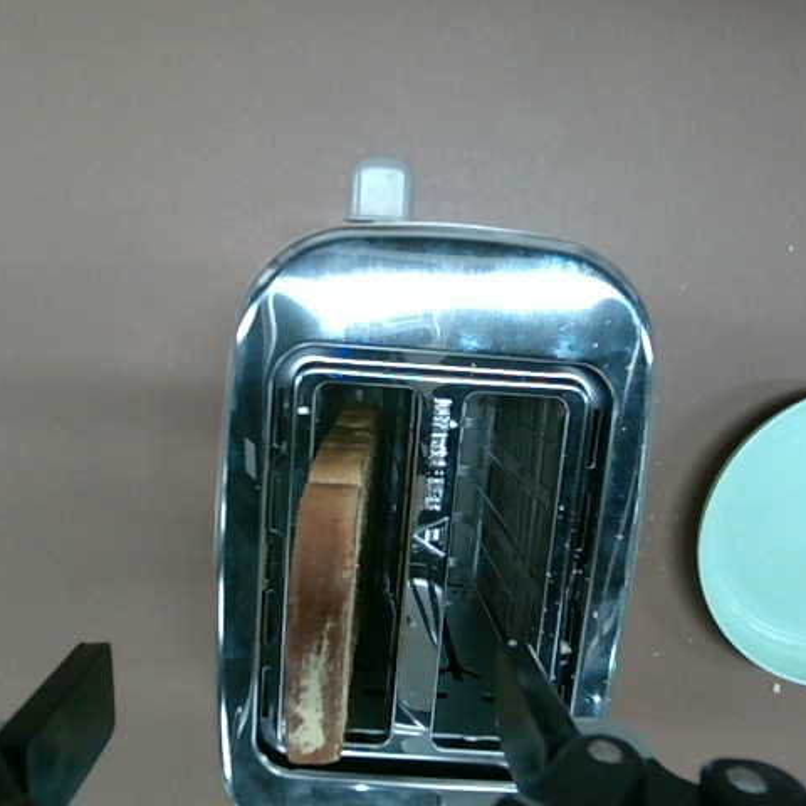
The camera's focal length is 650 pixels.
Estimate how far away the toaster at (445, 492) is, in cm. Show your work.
Actual span ~ 14.9 cm
Edge pixels: (221, 475), (638, 507)
Span in pixels = sqrt((638 - 221)**2 + (507 - 475)**2) = 418 px
Distance from the camera = focal length * actual span / span in pixels = 650 * 14.9 / 418 = 23.2 cm
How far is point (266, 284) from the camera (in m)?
0.22
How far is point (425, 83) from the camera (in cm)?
38.0
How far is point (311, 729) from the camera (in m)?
0.20
